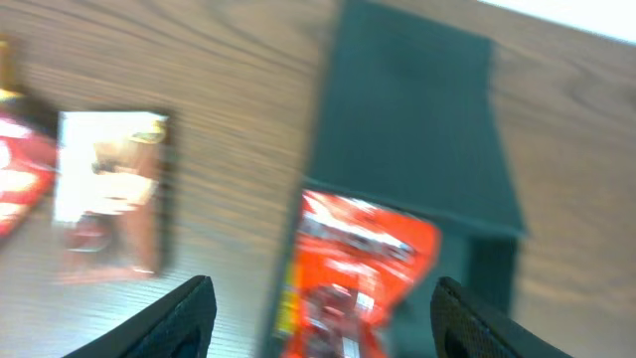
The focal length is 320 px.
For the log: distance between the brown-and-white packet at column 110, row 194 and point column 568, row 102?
Around 20.5 inches.

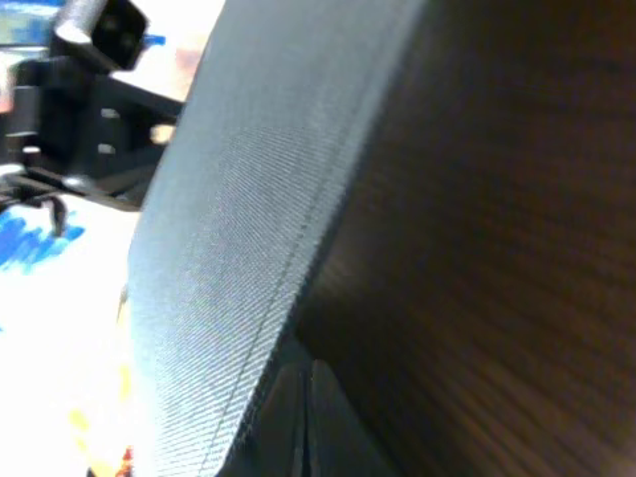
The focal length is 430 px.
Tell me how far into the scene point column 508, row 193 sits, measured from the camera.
Around 5.2 inches.

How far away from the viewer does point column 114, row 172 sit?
Roughly 9.0 inches from the viewpoint.

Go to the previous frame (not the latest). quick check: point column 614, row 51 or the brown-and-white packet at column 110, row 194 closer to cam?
The brown-and-white packet at column 110, row 194 is in front.

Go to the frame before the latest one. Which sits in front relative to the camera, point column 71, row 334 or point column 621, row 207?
Point column 71, row 334, by the look of it.

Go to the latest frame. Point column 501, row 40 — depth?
Looks like 5.7 inches.

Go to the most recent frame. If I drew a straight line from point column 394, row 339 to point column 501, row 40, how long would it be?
roughly 4.4 inches

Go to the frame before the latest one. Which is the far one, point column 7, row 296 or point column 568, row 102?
That's point column 568, row 102.

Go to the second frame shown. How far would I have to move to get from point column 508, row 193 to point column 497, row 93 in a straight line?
That's roughly 1.4 inches.

